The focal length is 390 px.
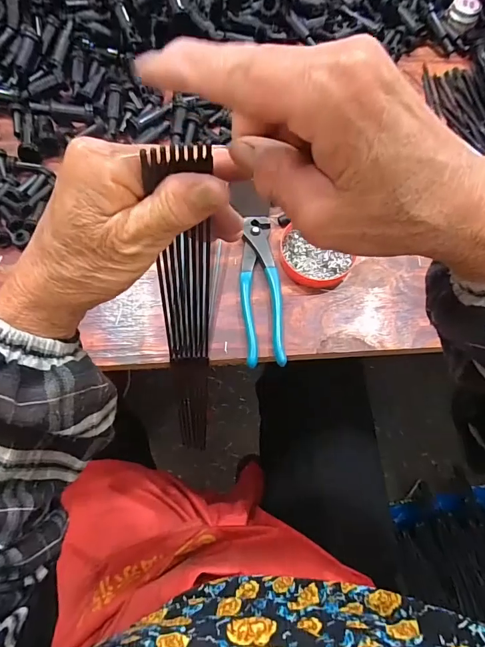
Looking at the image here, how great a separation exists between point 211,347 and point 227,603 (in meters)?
0.215

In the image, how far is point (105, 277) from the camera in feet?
0.661

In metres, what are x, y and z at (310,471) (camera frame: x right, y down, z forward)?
(0.089, 0.196, 0.504)

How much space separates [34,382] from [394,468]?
115.7 cm

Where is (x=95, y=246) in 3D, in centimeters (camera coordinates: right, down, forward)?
(-7.1, -3.7, 19.4)

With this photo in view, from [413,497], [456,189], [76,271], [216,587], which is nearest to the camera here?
[456,189]

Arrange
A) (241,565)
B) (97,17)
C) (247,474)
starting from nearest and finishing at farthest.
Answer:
(241,565), (97,17), (247,474)

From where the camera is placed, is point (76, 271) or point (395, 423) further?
point (395, 423)

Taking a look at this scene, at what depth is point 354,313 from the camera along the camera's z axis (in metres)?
0.404

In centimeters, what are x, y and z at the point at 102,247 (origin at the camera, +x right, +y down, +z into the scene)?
(-6.8, -3.6, 19.5)

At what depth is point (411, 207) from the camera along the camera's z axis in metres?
0.152

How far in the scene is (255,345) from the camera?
37.5cm

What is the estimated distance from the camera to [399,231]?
159mm

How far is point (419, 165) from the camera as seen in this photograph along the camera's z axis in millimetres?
148

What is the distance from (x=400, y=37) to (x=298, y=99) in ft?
1.846

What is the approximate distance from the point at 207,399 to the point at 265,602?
2.901ft

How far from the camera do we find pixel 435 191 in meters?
0.151

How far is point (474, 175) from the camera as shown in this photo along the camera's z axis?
6.15 inches

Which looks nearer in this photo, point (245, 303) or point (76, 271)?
point (76, 271)

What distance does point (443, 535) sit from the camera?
93.4 cm

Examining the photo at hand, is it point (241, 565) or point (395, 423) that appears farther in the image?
point (395, 423)

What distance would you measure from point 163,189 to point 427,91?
51.6 cm
